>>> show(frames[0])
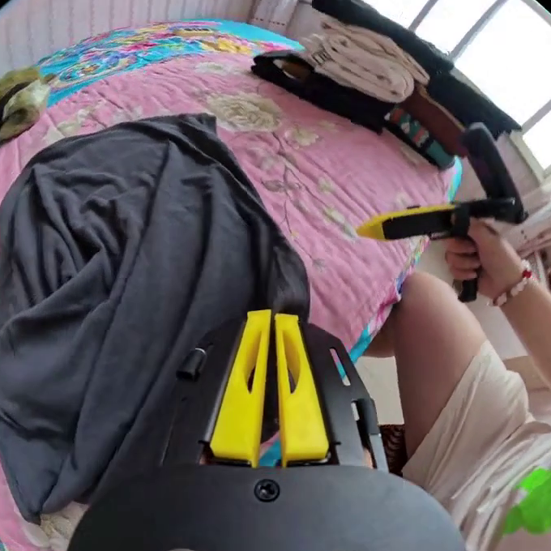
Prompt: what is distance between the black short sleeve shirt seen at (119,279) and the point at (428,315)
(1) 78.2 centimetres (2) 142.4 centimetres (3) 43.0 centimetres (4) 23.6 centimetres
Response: (3) 43.0 centimetres

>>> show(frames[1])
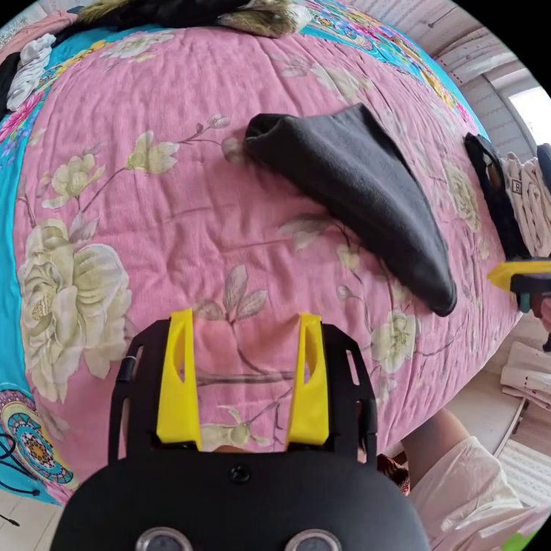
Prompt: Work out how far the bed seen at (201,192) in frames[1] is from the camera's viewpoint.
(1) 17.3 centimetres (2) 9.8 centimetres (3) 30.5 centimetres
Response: (1) 17.3 centimetres

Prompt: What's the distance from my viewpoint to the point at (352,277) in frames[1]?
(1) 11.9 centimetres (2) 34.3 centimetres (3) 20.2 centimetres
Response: (3) 20.2 centimetres

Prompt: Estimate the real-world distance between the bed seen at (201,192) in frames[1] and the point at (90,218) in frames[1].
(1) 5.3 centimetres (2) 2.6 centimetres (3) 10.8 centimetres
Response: (3) 10.8 centimetres

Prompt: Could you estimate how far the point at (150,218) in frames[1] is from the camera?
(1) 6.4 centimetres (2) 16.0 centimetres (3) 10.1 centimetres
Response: (2) 16.0 centimetres

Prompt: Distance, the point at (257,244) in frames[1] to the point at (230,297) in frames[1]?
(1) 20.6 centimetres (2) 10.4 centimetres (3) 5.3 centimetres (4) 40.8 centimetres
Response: (3) 5.3 centimetres

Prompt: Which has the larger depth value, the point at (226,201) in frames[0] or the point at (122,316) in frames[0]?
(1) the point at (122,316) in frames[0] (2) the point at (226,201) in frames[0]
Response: (2) the point at (226,201) in frames[0]

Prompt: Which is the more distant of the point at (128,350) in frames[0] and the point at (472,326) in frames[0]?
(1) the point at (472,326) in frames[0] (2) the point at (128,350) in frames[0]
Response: (1) the point at (472,326) in frames[0]

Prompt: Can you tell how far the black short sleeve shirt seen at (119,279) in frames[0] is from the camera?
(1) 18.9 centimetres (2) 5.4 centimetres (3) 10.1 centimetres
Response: (1) 18.9 centimetres

